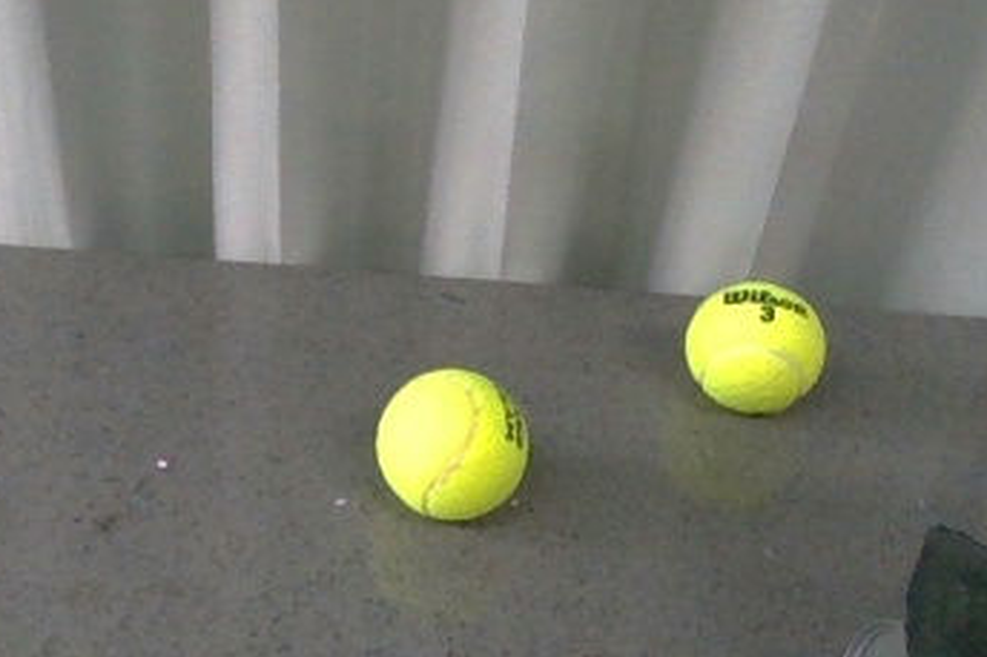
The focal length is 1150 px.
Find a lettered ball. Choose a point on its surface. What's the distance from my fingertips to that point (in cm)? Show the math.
Where the fingertips would meet: at (426, 574), depth ~ 10.2 cm
Lettered ball: at (758, 331), depth ~ 57.1 cm
Forward = object depth - fingertip depth = 57.1 - 10.2 = 46.9 cm
Right of the fingertips ~ 20.7 cm
Down from the fingertips ~ -2.2 cm
Straight-line distance = sqrt(forward**2 + right**2 + down**2) = sqrt(46.9**2 + 20.7**2 + (-2.2)**2) = 51.3 cm
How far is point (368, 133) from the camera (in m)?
0.682
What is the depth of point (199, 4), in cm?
64.2
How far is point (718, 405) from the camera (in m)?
0.609
